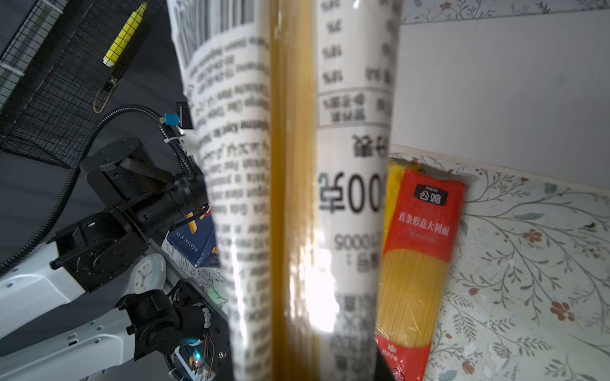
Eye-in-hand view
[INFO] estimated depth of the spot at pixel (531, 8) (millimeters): 369
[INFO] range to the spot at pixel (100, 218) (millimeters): 326
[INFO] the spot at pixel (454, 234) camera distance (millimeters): 324
